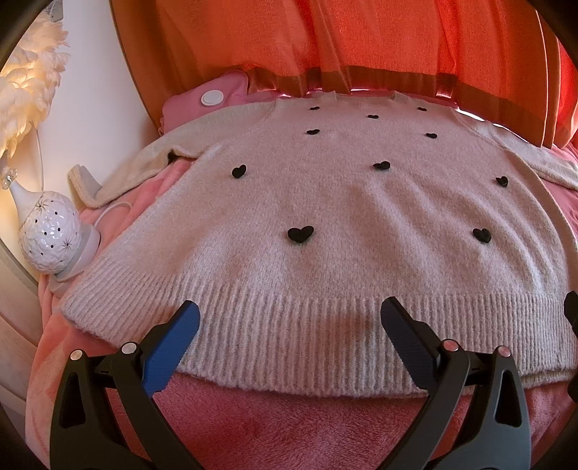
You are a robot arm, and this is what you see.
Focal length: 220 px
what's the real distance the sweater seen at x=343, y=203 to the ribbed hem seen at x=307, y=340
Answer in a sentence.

My estimate is 0.118 m.

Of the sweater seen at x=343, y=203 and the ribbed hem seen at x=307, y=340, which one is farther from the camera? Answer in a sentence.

The sweater is more distant.

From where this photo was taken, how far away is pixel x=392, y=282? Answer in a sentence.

The depth is 0.127 m.

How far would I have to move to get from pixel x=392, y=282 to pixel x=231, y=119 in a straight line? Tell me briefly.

Roughly 0.408 m in a straight line.

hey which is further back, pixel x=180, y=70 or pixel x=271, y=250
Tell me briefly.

Looks like pixel x=180, y=70.

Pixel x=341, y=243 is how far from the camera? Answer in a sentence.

Pixel x=341, y=243 sits about 0.158 m away.

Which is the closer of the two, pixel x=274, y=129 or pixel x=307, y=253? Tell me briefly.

Pixel x=307, y=253, I think.

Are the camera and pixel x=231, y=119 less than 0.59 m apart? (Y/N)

Y

